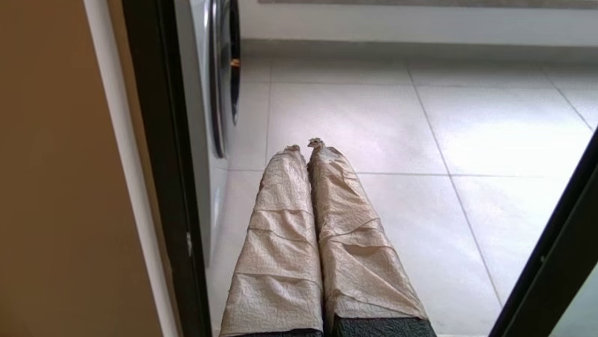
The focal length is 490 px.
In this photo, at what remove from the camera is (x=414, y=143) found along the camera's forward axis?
1824 mm

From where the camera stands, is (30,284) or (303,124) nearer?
(30,284)

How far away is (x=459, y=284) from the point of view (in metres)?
1.332

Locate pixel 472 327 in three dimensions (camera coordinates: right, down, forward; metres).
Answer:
(0.428, 0.396, 1.222)

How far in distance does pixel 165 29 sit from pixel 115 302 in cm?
41.4

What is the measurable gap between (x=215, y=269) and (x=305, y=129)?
0.732 metres

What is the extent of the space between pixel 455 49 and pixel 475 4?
21.7 centimetres

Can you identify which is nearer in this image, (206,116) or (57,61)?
(57,61)

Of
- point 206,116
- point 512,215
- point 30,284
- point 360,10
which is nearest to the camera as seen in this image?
point 30,284

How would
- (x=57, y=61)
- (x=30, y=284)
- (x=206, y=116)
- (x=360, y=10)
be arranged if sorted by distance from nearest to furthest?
(x=57, y=61)
(x=30, y=284)
(x=206, y=116)
(x=360, y=10)

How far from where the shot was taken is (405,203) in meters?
1.567

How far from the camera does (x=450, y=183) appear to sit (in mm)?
1671

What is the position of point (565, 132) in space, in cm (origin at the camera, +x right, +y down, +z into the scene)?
(102.6, -13.7, 196.1)

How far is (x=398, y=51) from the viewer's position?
95.31 inches

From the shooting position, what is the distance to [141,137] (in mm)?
629

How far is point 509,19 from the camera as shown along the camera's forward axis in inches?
95.11

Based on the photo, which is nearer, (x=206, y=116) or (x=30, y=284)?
(x=30, y=284)

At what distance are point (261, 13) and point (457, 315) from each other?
1.707m

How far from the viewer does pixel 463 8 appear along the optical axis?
2.380 metres

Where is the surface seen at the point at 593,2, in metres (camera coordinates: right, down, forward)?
(1.346, -0.759, 2.361)

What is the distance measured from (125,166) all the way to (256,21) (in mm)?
1990

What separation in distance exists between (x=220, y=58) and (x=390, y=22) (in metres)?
1.469

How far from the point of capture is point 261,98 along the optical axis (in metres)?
1.999
